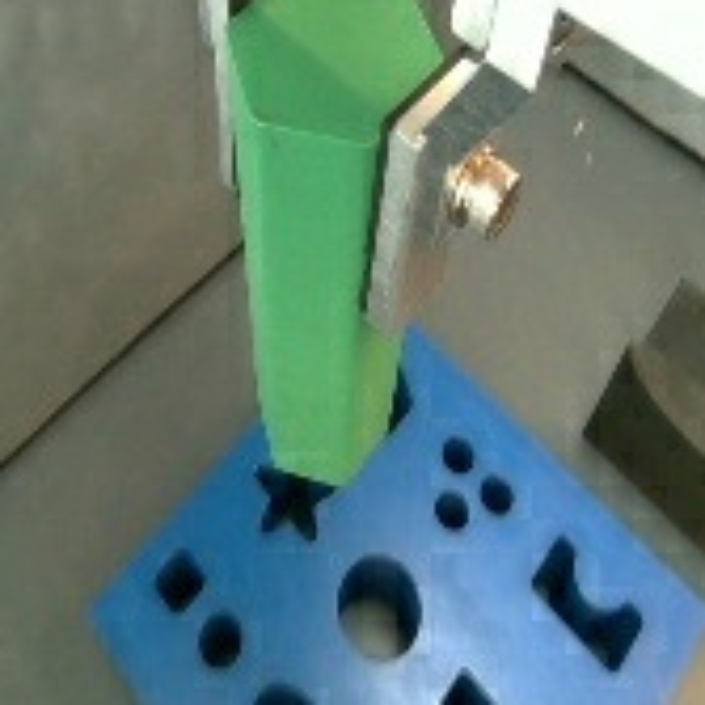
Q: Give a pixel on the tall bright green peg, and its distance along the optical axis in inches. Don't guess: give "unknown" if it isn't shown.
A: <318, 234>, 5 in
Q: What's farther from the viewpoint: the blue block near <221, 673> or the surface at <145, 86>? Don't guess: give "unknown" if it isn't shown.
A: surface at <145, 86>
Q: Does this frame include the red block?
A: No.
